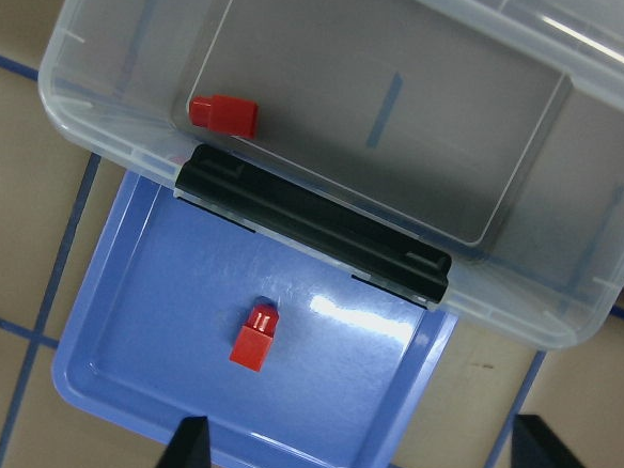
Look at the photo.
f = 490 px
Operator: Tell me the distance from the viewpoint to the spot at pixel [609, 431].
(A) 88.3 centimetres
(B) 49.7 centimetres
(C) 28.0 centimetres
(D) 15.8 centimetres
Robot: B
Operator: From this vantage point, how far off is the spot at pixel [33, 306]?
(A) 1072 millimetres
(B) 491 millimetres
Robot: B
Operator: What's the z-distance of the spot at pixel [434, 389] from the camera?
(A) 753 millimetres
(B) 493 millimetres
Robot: B
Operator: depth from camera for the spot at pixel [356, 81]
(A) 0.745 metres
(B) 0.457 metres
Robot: B
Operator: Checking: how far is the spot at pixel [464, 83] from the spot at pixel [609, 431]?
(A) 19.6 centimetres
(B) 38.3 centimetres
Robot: B
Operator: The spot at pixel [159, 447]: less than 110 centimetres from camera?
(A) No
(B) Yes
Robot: B
